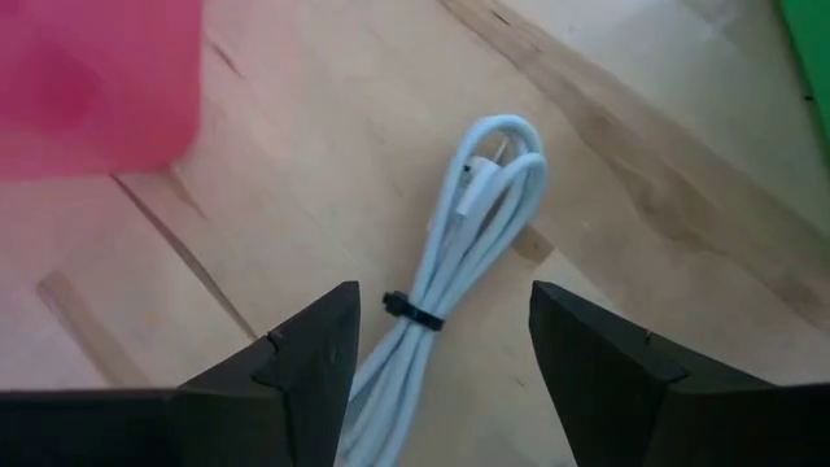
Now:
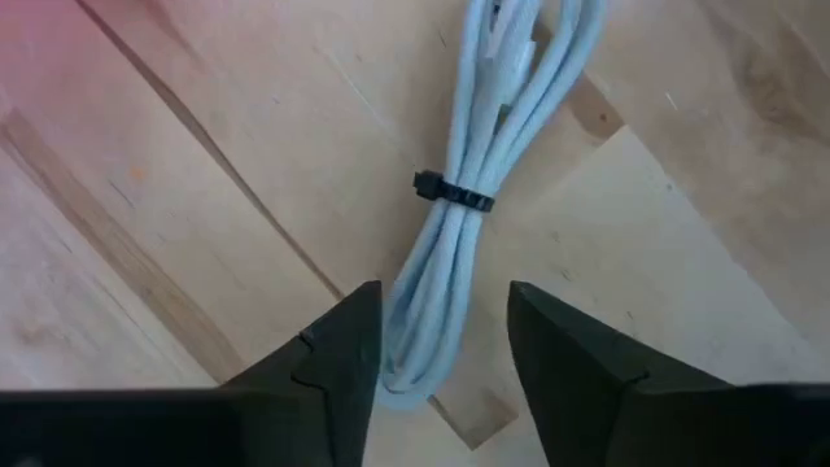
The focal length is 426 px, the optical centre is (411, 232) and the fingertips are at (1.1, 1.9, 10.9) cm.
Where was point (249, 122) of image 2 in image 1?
[245, 266]
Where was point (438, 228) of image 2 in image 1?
[399, 340]
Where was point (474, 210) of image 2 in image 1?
[429, 329]
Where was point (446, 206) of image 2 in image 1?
[408, 323]
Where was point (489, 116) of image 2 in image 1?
[451, 257]
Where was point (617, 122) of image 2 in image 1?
[548, 248]
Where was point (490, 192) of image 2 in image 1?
[443, 316]
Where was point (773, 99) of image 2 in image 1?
[670, 222]
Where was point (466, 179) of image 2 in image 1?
[426, 304]
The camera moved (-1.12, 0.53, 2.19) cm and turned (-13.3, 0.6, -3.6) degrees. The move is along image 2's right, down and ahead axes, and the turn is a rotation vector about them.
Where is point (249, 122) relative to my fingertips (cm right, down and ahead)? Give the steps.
In image 1: (245, 266)
Lens distortion: small
Without the rotation = (245, 266) rotated by (13.3, -0.6, 3.6) degrees = (239, 156)
Shift in y = 156 - 122 = 34 px
Pixels from centre = 156 - 232 = -76 px
Depth = (focal length * move down - pixels from centre * move ahead) / shift = (426 * 0.53 - (-76) * 2.19) / 34 = (225.78 - (-166.44)) / 34 = 392.22 / 34 = 11.5 cm
Right of the camera = (x - centre x) * depth / focal length = (249 - 411) * 11.5 / 426 = -4.4 cm
Down from the camera = (y - centre y) * depth / focal length = (122 - 232) * 11.5 / 426 = -3.0 cm
From the fingertips = (right, down, depth) - fingertips = (-4.4, -3.0, 11.5) - (1.1, 1.9, 10.9) = (-5.5, -4.9, 0.6) cm
Would closing now pinch that exact spot? no
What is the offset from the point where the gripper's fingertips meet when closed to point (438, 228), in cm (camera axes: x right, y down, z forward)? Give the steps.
In image 1: (399, 340)
Lens distortion: small
Without the rotation = (399, 340) rotated by (13.3, -0.6, 3.6) degrees = (391, 238)
Shift in x = 391 - 438 = -47 px
Pixels from centre = 391 - 411 = -20 px
Depth = (focal length * move right - pixels from centre * move ahead) / shift = (426 * (-1.12) - (-20) * 2.19) / (-47) = (-477.12 - (-43.8)) / (-47) = -433.32 / (-47) = 9.2 cm
Right of the camera = (x - centre x) * depth / focal length = (438 - 411) * 9.2 / 426 = 0.6 cm
Down from the camera = (y - centre y) * depth / focal length = (228 - 232) * 9.2 / 426 = -0.1 cm
From the fingertips = (right, down, depth) - fingertips = (0.6, -0.1, 9.2) - (1.1, 1.9, 10.9) = (-0.5, -2.0, -1.7) cm
Would closing now pinch that exact spot? no
